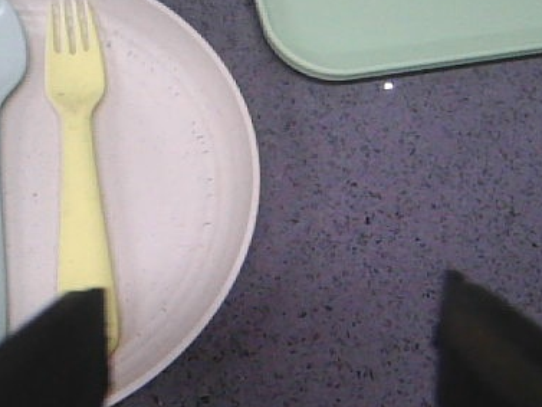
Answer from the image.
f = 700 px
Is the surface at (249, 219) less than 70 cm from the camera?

Yes.

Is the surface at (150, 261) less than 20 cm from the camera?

No.

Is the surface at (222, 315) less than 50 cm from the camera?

Yes.

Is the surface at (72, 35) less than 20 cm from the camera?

No.

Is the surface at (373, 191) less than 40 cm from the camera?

Yes.

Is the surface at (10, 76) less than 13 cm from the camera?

No.

